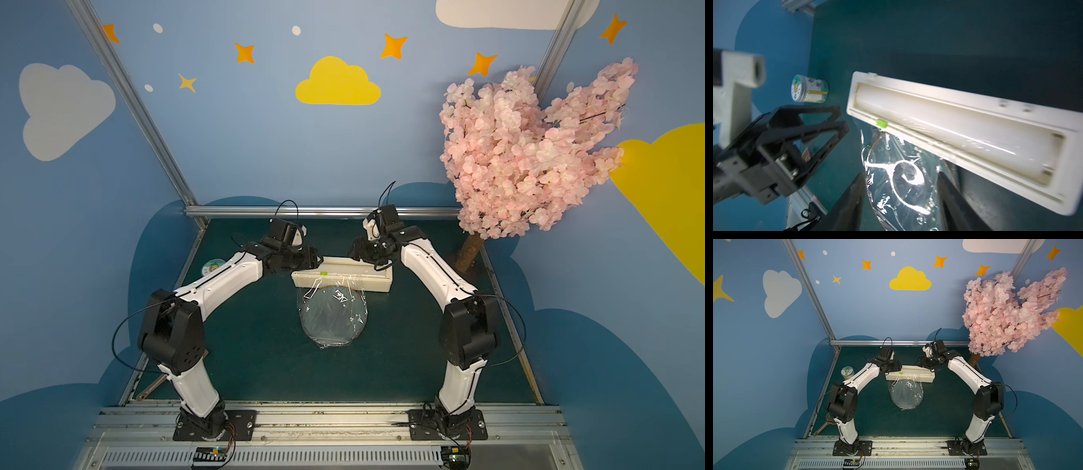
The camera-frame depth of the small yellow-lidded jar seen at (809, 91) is 436 mm.
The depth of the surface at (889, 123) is 231 mm.
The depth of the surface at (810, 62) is 570 mm.
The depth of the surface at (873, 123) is 249 mm.
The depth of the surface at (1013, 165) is 149 mm.
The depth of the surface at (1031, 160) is 140 mm.
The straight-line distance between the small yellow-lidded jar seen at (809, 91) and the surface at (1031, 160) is 545 mm.
